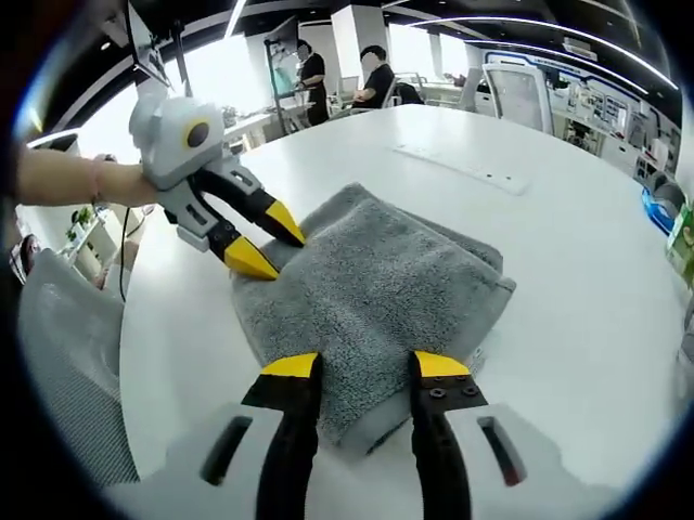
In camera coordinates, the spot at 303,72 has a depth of 189 centimetres.
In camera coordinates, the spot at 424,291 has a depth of 13 centimetres.
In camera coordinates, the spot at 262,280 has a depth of 18 centimetres.
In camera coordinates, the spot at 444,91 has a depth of 219 centimetres.
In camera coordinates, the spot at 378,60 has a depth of 165 centimetres.
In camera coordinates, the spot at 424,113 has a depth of 73 centimetres.
